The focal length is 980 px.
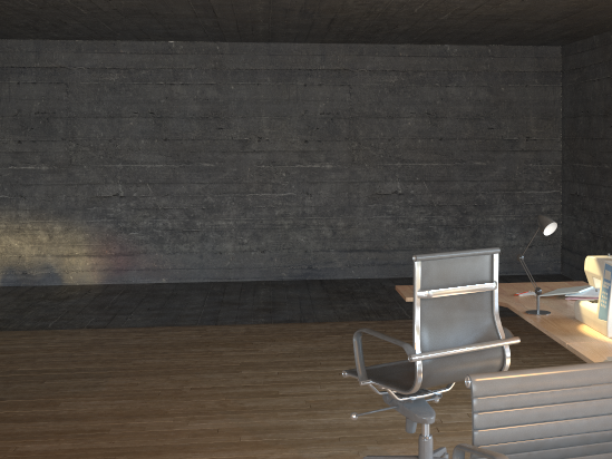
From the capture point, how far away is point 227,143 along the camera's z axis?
1077 centimetres

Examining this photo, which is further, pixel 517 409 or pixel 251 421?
pixel 251 421

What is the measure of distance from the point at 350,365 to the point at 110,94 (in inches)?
212

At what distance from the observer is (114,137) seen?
1072 centimetres

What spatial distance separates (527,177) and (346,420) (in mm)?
6373

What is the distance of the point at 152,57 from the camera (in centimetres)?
1066

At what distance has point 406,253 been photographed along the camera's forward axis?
11.0 metres

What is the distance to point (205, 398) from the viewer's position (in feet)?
18.8

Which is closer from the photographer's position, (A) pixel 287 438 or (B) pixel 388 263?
(A) pixel 287 438

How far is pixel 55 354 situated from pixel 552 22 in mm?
5026

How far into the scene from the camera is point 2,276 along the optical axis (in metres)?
10.8

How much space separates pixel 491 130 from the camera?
1087 centimetres

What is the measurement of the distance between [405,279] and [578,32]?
3.28 m

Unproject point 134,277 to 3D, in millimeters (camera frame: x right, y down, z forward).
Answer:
(-1821, 507, 10860)

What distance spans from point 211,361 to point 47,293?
4.12m

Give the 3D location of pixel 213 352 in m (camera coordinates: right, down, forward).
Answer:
(-0.62, 0.84, 6.93)

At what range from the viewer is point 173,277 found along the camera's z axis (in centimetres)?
1087

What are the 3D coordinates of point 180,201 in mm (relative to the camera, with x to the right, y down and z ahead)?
(-1344, -315, 10803)

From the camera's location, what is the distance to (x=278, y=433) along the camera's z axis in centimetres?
500

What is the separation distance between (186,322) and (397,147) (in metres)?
3.50

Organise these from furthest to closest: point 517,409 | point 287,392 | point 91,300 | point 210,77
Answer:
1. point 210,77
2. point 91,300
3. point 287,392
4. point 517,409

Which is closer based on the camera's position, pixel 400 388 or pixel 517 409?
pixel 517 409

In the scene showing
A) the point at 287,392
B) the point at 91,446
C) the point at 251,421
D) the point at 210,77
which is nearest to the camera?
the point at 91,446
